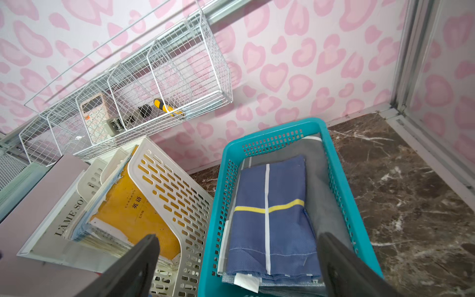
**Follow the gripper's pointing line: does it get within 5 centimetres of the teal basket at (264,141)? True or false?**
false

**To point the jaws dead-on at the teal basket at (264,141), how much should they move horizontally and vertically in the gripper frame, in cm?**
right: 7.7 centimetres / down: 9.9 centimetres

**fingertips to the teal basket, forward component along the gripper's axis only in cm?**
35.5 centimetres

